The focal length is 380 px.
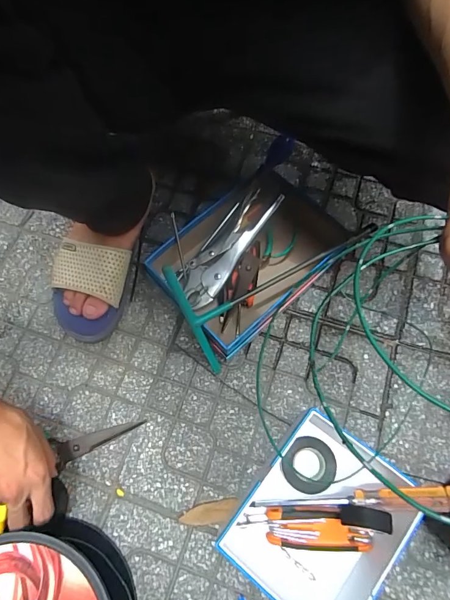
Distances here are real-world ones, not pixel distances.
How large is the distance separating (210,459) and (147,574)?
0.478 ft

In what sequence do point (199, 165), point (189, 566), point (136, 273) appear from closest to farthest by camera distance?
point (189, 566) < point (136, 273) < point (199, 165)

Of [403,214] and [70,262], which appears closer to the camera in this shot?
[70,262]

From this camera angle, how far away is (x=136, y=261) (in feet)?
1.905

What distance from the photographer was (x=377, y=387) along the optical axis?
509mm

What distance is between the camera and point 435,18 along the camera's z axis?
26.2 centimetres

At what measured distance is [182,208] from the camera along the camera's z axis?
0.630 metres

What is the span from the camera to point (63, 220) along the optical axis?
608 millimetres

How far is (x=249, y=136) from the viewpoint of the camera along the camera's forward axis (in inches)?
26.36

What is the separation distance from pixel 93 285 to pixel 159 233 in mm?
148

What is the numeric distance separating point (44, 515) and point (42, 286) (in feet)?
1.050

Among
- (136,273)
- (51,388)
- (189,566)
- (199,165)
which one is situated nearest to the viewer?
(189,566)

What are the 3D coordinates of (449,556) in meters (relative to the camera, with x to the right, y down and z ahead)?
(0.257, 0.296, 0.432)

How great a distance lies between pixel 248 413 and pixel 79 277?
0.982ft

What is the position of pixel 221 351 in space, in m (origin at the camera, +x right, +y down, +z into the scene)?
(-0.006, 0.069, 0.501)

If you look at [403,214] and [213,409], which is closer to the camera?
[213,409]

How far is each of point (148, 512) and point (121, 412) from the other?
0.422 ft

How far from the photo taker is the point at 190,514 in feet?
1.458

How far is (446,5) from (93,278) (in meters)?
0.450

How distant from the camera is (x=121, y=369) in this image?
520 mm

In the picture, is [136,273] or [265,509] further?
[136,273]

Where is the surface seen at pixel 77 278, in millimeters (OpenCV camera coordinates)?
(-207, -30, 524)

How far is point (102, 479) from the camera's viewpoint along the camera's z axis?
46.8cm
